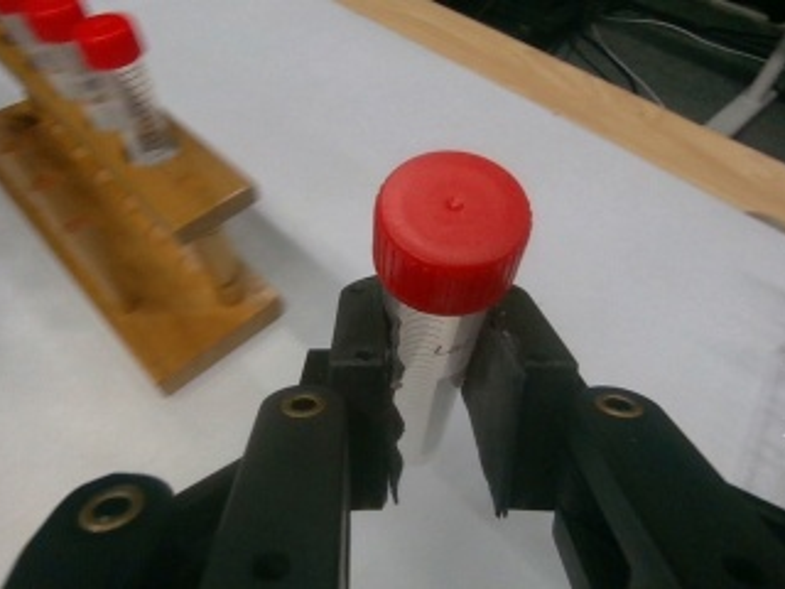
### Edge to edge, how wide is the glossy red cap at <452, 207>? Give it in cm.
I'd put it at 1.9 centimetres.

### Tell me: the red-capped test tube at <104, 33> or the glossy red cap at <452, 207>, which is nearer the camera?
That's the glossy red cap.

